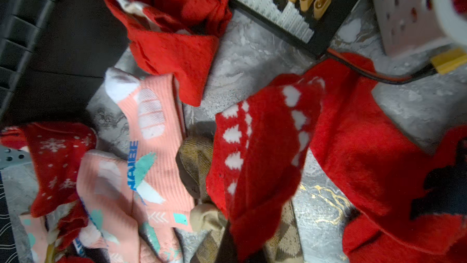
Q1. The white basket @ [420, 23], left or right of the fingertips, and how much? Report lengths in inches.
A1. right by 3.8 in

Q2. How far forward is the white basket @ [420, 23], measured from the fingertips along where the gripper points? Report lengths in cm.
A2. 4.6 cm

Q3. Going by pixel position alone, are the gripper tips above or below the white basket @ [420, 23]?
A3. below

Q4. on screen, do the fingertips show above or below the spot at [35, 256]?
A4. above

